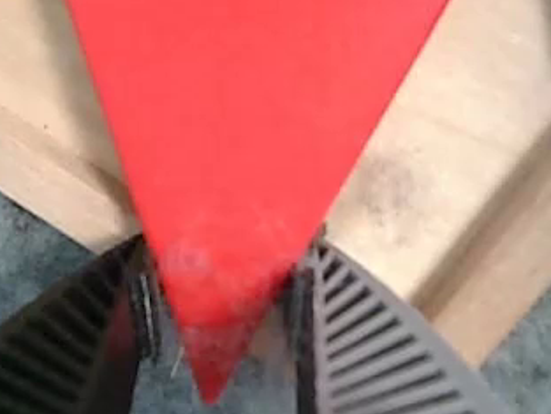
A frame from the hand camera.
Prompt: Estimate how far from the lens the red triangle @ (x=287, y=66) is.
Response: About 114 mm

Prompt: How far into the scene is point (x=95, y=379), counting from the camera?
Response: About 97 mm

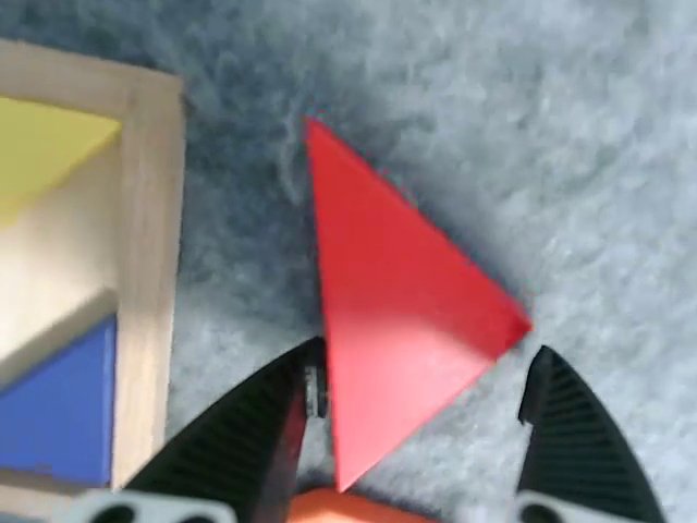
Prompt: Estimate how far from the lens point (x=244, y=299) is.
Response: About 121 mm

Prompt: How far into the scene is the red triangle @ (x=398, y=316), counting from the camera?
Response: About 106 mm

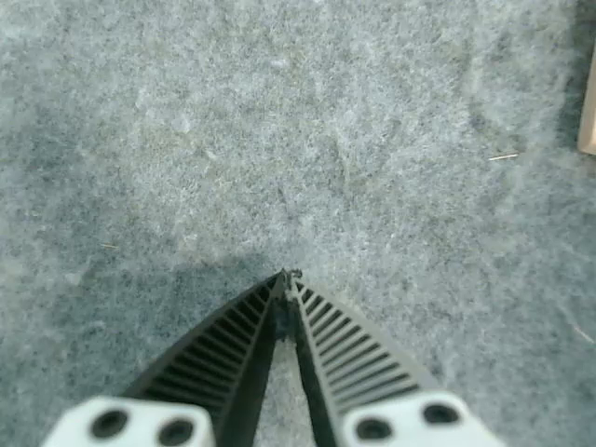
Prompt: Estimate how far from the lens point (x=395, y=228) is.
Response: About 132 mm

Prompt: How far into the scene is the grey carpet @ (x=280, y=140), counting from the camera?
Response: About 140 mm

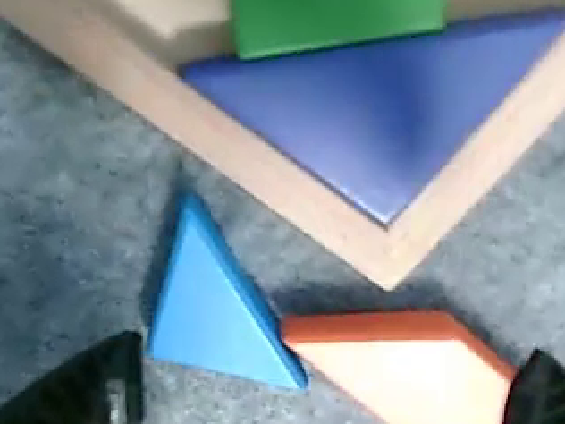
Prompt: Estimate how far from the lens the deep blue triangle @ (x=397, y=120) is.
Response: About 145 mm

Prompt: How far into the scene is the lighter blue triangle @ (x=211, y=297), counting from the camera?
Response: About 156 mm

